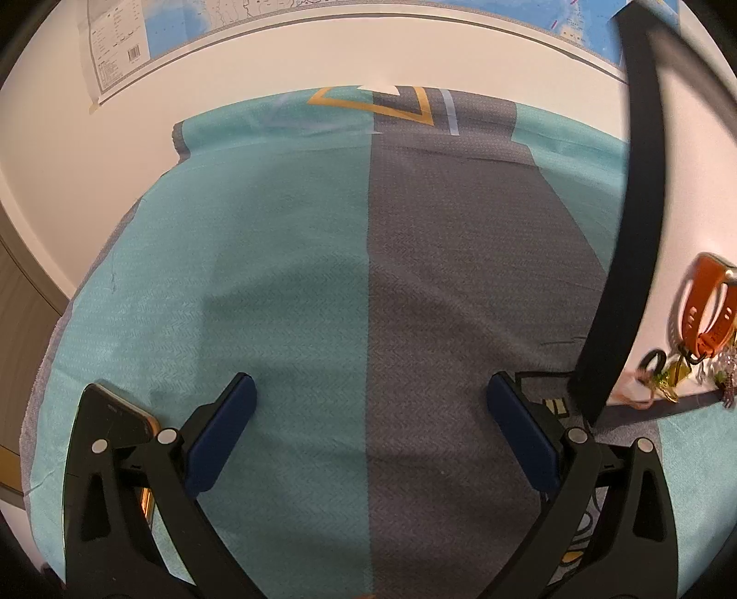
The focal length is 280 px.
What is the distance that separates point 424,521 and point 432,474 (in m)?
0.019

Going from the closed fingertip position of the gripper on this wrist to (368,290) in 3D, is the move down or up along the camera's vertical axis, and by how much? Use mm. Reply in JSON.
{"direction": "up", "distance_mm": 38}

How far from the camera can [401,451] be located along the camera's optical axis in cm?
9.5

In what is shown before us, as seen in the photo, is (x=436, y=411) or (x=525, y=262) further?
(x=525, y=262)

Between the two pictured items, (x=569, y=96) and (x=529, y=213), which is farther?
(x=569, y=96)

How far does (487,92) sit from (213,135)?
1.115ft

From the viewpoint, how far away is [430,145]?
23.8 cm

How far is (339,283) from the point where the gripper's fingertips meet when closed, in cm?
4.6

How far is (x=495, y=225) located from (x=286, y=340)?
145mm

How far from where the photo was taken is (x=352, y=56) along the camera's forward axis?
232 millimetres

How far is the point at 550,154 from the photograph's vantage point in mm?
274

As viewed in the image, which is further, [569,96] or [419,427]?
[569,96]

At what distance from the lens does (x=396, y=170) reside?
8.13 inches

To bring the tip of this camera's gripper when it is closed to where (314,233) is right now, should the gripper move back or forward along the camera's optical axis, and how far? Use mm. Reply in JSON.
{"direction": "forward", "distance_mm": 34}

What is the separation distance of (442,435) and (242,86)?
0.398m

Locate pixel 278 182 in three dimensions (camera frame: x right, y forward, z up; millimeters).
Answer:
(-74, 207, 92)

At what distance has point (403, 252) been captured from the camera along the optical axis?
15.4 cm

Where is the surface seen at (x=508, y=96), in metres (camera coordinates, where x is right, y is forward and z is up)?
(0.166, 0.249, 0.242)

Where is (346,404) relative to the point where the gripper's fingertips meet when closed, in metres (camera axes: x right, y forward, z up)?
(-0.010, -0.024, -0.008)

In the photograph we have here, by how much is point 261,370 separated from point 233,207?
0.444ft

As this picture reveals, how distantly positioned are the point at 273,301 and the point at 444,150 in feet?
0.680

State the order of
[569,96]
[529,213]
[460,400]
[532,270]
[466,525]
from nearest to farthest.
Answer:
[466,525]
[460,400]
[532,270]
[529,213]
[569,96]

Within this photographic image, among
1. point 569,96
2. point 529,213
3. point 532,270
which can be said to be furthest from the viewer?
point 569,96

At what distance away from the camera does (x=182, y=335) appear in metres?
0.124

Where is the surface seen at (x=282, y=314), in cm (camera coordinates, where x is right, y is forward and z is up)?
(-4.3, 13.2, -0.8)

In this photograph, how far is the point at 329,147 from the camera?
24.7 centimetres

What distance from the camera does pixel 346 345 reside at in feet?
0.401
